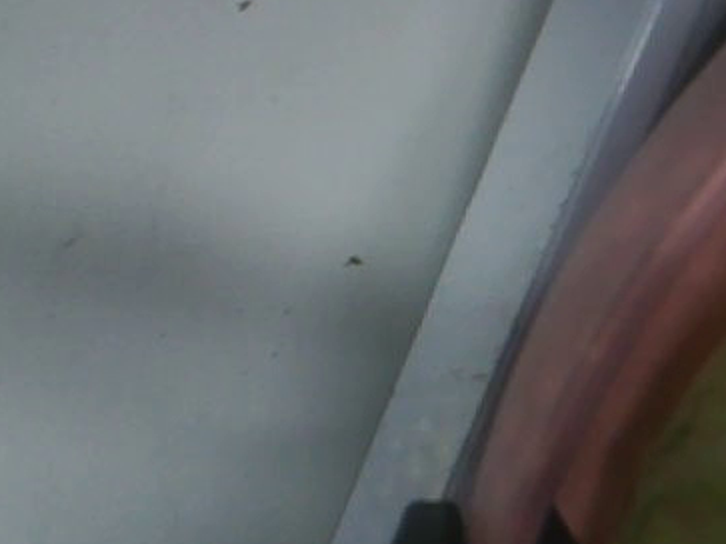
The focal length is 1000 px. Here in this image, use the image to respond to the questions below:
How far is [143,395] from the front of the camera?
0.178 metres

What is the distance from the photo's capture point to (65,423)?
6.90 inches

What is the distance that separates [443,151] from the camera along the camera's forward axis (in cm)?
18.4

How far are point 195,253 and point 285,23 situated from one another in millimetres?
41

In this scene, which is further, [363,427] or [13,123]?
[363,427]

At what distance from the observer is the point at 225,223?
17.5cm

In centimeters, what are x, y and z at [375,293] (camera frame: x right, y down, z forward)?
(0.2, 0.4, 18.7)

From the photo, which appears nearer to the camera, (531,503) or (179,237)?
(531,503)

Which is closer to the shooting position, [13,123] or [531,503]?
[531,503]

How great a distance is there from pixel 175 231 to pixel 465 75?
0.058 meters

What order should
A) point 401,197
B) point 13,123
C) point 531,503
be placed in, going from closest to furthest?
point 531,503
point 13,123
point 401,197

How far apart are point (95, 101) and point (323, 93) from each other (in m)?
0.037

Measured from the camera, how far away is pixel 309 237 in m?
0.181

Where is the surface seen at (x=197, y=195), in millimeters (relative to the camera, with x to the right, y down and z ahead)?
(-28, -13, 173)

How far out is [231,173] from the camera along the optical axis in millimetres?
174

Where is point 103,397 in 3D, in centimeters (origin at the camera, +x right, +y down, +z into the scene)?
(-4.4, 2.1, 17.6)

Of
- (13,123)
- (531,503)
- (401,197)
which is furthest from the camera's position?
(401,197)

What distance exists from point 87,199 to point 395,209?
52 millimetres

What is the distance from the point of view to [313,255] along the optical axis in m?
0.182

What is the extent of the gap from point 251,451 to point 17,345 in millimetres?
44

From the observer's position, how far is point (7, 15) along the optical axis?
6.19 inches

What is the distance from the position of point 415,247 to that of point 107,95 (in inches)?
2.32

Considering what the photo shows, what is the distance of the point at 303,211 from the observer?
179 mm
